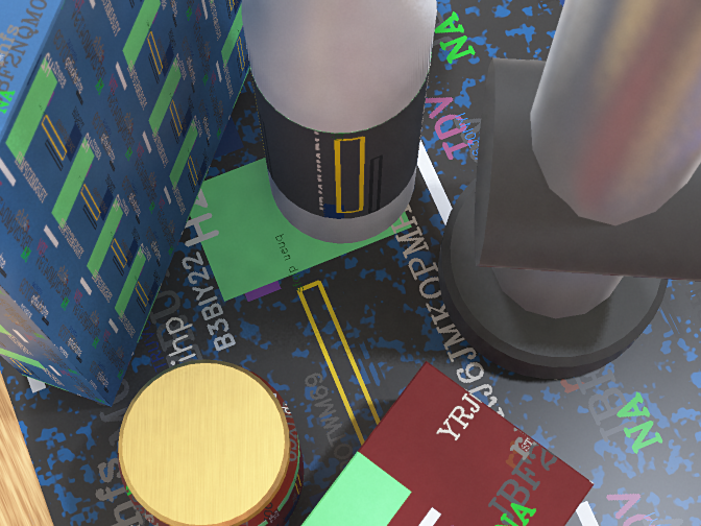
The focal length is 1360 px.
**Question:** Tell me the distance from the viewpoint to pixel x=289, y=189. No need to be exact. Answer in a sentence.
**Answer:** That's 64 cm.

**Question:** Length of the straight line joining pixel x=366, y=233 and the jar @ x=211, y=449? No need to be exact. Tell me briefly.
**Answer:** 16 cm or so.

**Question:** Tell me which of pixel x=366, y=233 and pixel x=222, y=419 sits nearer to the lens. Tell me briefly.
**Answer:** Should be pixel x=222, y=419.

**Question:** what's the real distance pixel x=138, y=485 to pixel x=97, y=208
No need to be exact. Tell me briefly.
**Answer:** Somewhere around 12 cm.

